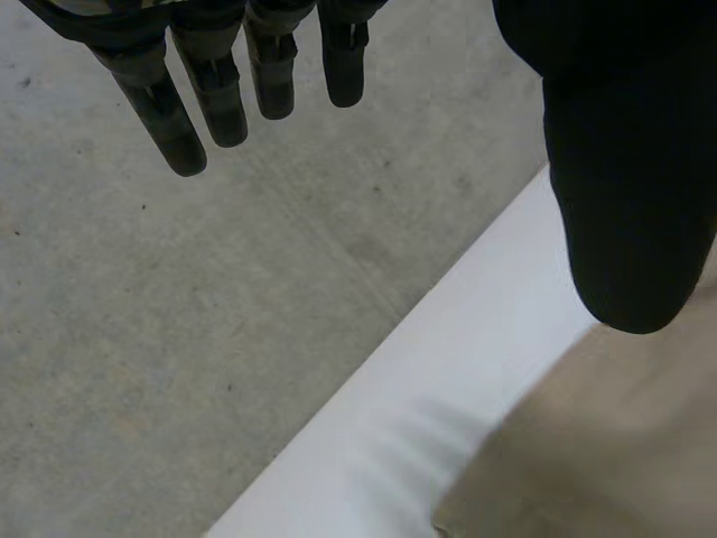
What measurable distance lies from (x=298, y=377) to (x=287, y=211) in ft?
0.68

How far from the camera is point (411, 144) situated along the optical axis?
2.008ft

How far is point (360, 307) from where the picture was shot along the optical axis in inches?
22.58

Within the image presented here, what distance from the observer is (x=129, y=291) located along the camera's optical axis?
0.48 m

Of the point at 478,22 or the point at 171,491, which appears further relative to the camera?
the point at 478,22

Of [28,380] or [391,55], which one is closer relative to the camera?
[28,380]

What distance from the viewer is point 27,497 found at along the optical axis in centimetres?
44.3

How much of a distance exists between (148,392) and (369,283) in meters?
0.29

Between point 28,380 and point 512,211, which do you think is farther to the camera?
point 512,211

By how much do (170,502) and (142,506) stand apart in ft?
0.09

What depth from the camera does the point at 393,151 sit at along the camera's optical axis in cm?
60.2

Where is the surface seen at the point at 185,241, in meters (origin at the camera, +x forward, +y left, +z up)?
(0.506, 0.201, 0.036)

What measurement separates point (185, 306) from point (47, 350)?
0.14 metres

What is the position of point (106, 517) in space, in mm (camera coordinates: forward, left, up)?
(465, 269, -261)

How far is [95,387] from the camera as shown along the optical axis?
0.47m

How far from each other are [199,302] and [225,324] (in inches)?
1.55

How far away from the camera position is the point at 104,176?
0.48 m

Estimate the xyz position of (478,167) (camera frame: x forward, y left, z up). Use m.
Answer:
(0.648, -0.176, 0.155)

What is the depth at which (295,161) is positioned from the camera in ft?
1.82

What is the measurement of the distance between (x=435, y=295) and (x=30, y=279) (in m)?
0.47

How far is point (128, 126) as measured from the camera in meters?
0.49
